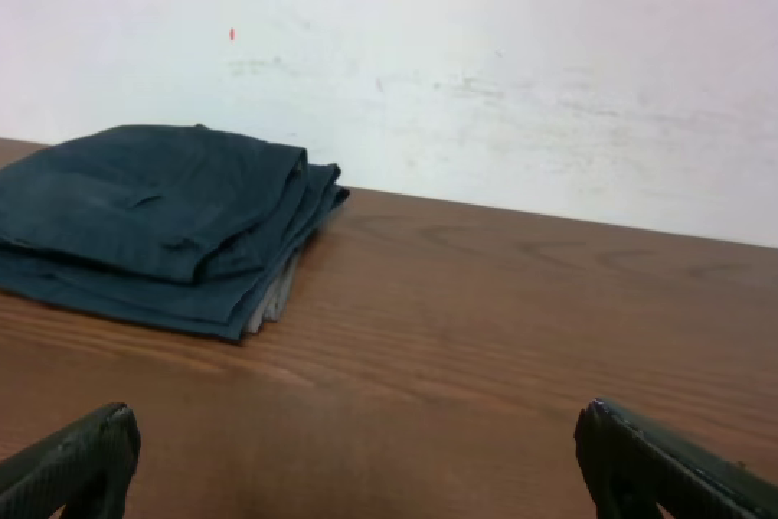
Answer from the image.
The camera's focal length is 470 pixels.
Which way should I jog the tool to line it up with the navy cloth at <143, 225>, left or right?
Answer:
left
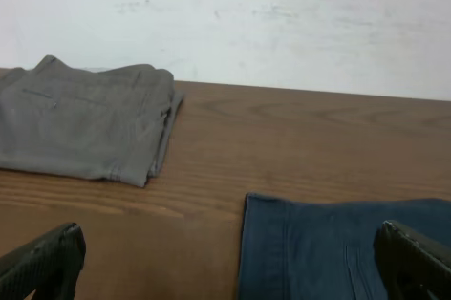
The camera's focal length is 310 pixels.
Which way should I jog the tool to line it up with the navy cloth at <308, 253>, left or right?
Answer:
right
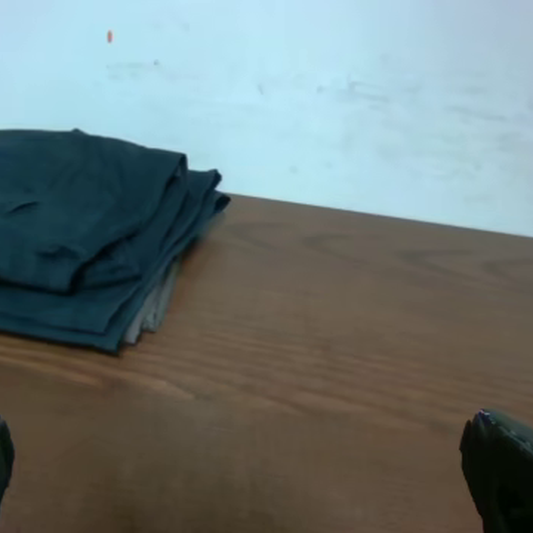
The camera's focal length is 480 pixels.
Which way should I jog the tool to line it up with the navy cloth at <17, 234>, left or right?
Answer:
left
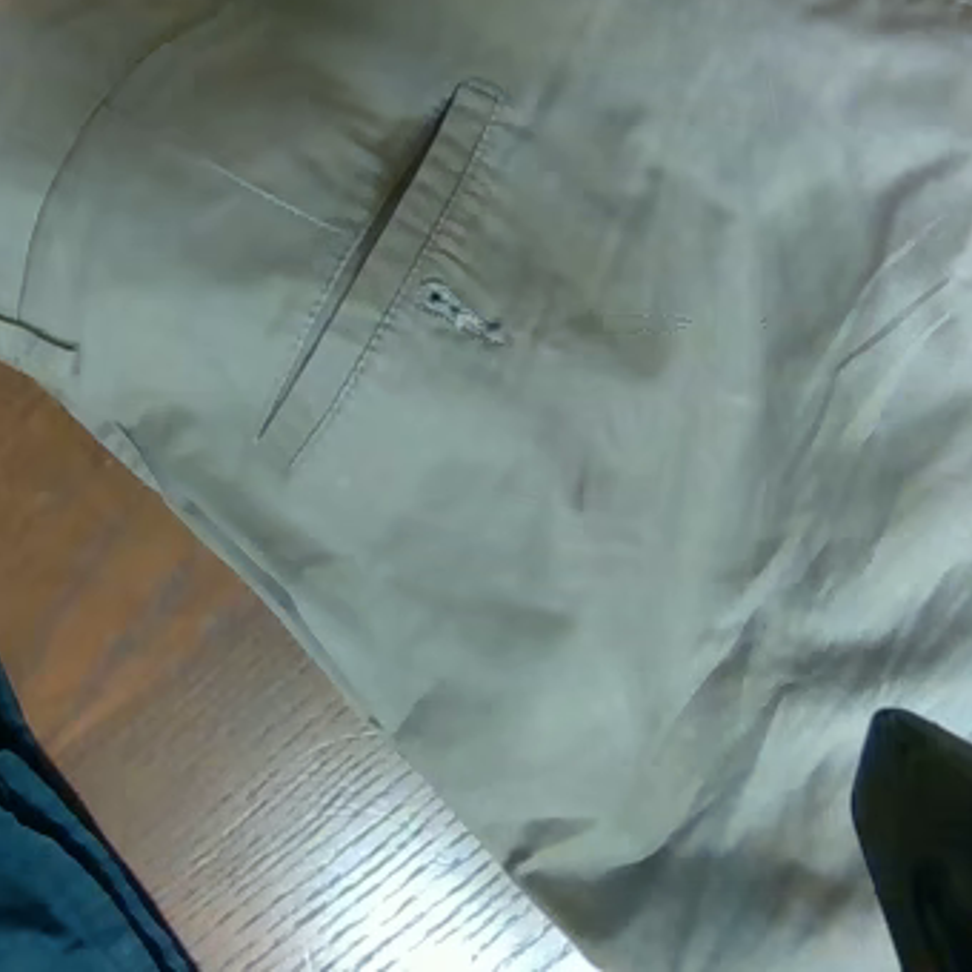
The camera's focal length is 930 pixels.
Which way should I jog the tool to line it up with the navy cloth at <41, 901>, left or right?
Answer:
left
